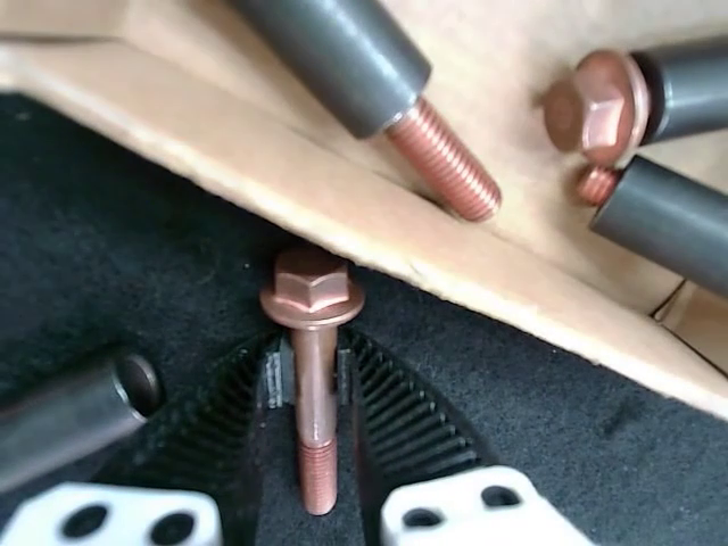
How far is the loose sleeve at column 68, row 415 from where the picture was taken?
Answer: I'd estimate 4.6 inches.
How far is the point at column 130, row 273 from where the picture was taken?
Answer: I'd estimate 4.6 inches.
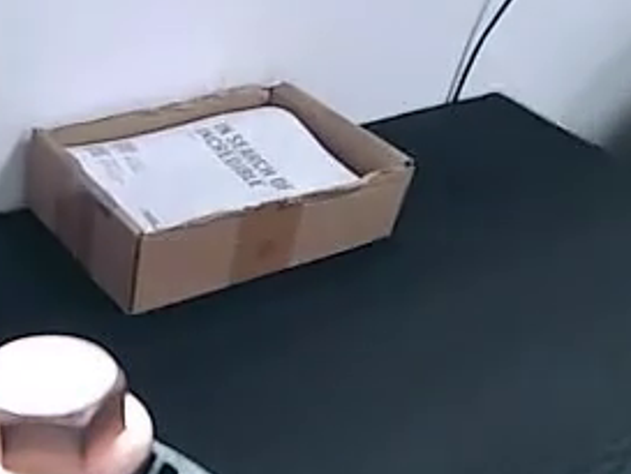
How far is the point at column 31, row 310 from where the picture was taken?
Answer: I'd estimate 19.4 inches.
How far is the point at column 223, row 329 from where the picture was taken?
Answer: I'd estimate 20.3 inches.
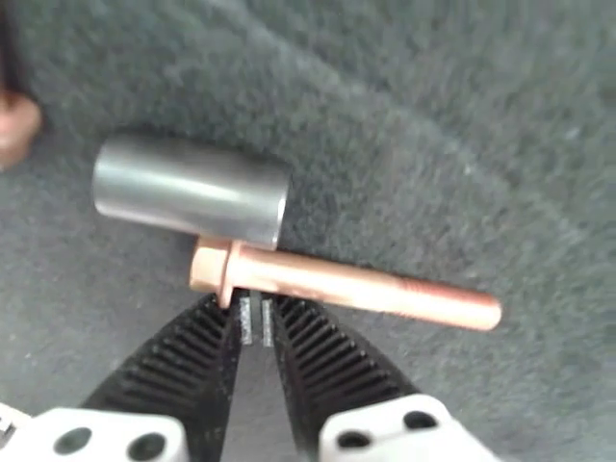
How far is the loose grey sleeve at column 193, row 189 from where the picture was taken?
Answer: I'd estimate 3.8 inches.
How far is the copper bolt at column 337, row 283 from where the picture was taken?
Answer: I'd estimate 4.5 inches.
